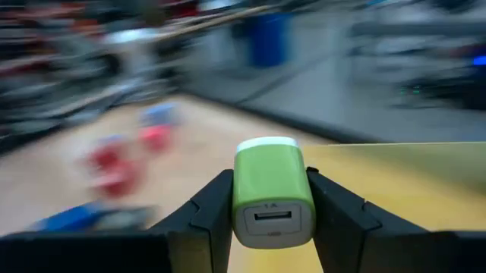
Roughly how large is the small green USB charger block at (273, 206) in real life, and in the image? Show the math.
Actual size ≈ 4.3 cm
Opposite edges: (273, 136), (273, 248)
Size in the image = 248 - 136 = 112 px
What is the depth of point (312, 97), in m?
2.369
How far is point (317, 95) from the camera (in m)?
2.396
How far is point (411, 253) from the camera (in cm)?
4.4
